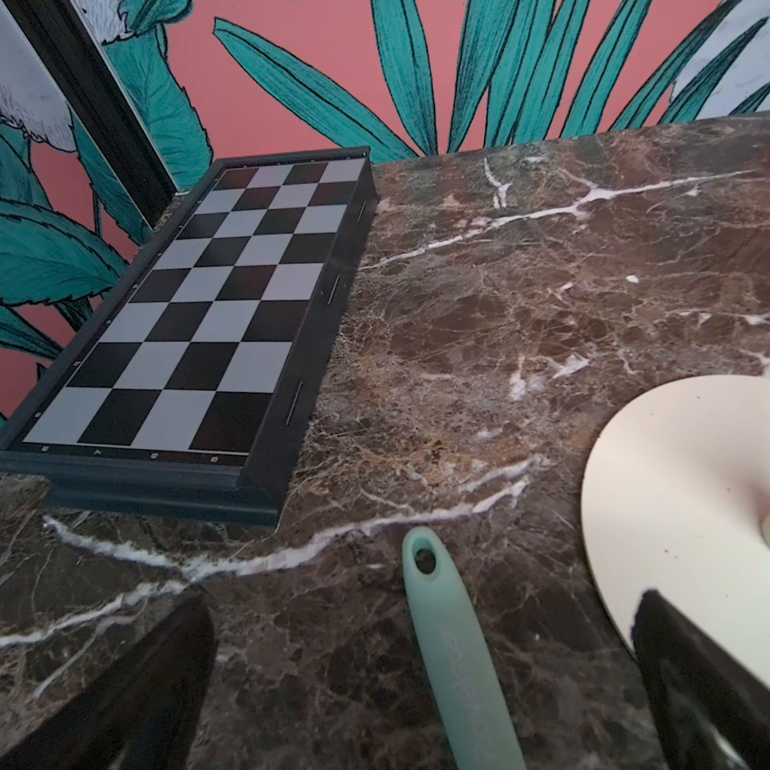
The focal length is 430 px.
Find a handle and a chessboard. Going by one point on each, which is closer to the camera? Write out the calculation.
Handle: at (462, 677), depth ≈ 13.5 cm
Chessboard: at (180, 386), depth ≈ 19.5 cm
Depths: 13.5 < 19.5
Closer: handle
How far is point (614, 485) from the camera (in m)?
0.172
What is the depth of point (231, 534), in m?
0.189
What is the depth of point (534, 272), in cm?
26.3
